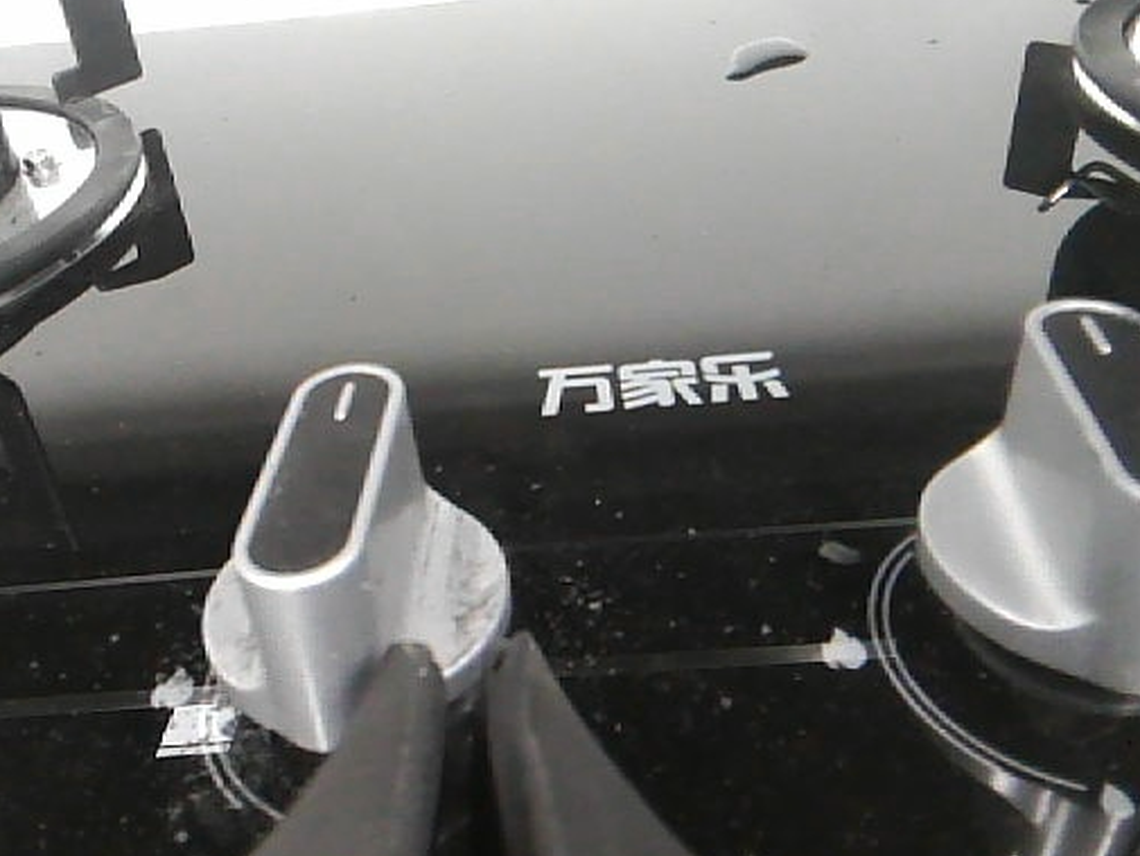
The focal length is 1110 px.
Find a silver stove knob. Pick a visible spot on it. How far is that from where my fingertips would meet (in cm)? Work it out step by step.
Where the fingertips would meet: at (460, 723), depth ~ 11.6 cm
Silver stove knob: at (332, 554), depth ~ 12.7 cm
Ahead = object depth - fingertip depth = 12.7 - 11.6 = 1.1 cm
Right of the fingertips ~ -1.5 cm
Down from the fingertips ~ -1.6 cm
Distance = sqrt(ahead**2 + right**2 + down**2) = sqrt(1.1**2 + (-1.5)**2 + (-1.6)**2) = 2.5 cm
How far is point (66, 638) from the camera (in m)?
0.181
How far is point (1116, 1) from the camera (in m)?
0.335
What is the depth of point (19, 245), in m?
0.284
